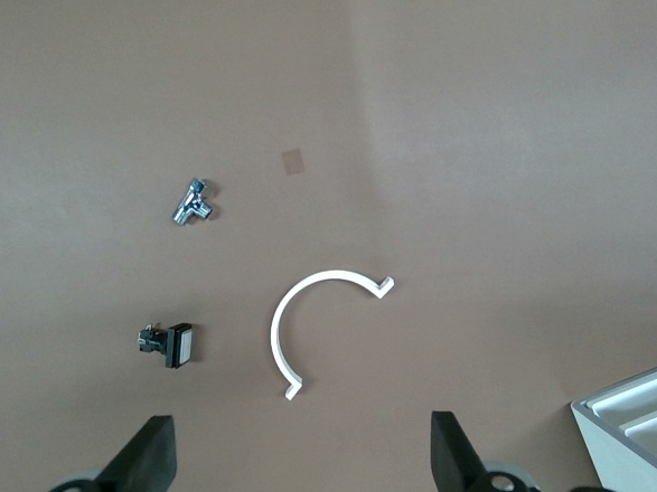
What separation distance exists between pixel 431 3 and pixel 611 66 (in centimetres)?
24.0

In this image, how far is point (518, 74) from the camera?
1.776 ft

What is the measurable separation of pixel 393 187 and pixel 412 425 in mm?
313

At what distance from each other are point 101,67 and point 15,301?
1.028 ft

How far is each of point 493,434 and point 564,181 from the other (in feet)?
1.127

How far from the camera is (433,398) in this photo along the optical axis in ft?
1.843

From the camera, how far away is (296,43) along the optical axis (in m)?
0.536

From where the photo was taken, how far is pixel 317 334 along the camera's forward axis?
1.821 ft

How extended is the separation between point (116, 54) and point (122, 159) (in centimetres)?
12.7

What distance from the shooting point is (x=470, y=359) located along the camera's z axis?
55.9cm

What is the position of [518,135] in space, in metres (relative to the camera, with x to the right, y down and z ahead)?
(0.239, -0.138, 0.545)

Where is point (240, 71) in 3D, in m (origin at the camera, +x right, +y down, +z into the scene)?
(-0.108, -0.214, 0.537)

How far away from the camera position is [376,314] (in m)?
0.555

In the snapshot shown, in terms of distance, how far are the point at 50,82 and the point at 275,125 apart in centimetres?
27.9

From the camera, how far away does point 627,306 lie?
55.9 centimetres

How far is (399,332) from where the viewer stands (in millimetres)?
556

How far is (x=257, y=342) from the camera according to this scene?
0.555 m

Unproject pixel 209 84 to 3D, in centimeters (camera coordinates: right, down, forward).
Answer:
(-14.6, -19.8, 53.7)
